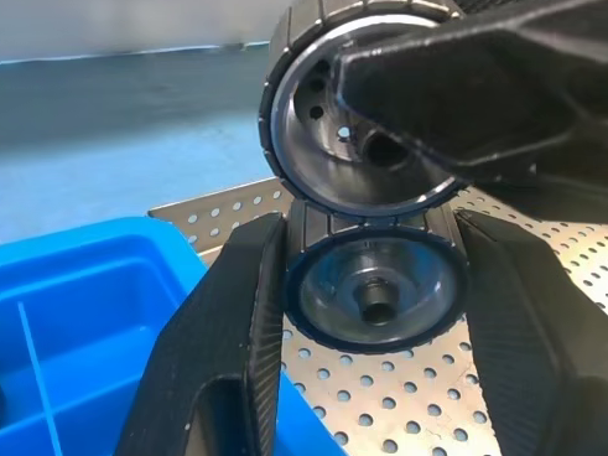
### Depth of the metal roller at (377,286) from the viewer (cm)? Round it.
8

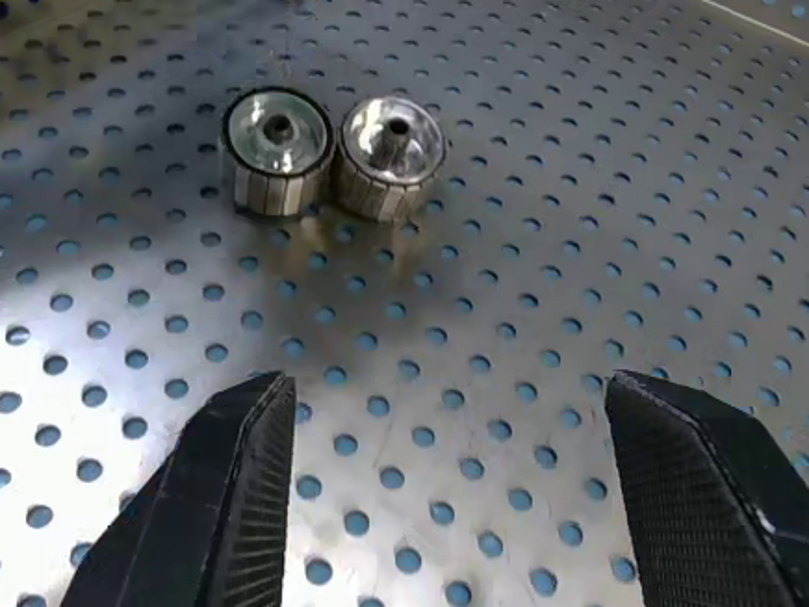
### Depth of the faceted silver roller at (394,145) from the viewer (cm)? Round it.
23

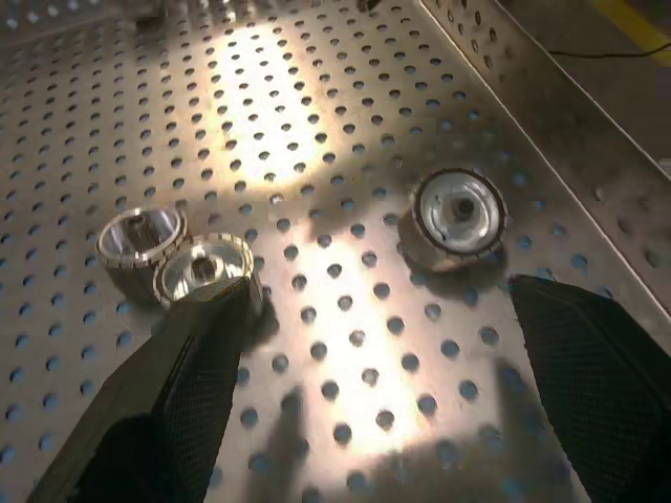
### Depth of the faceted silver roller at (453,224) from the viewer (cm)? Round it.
15

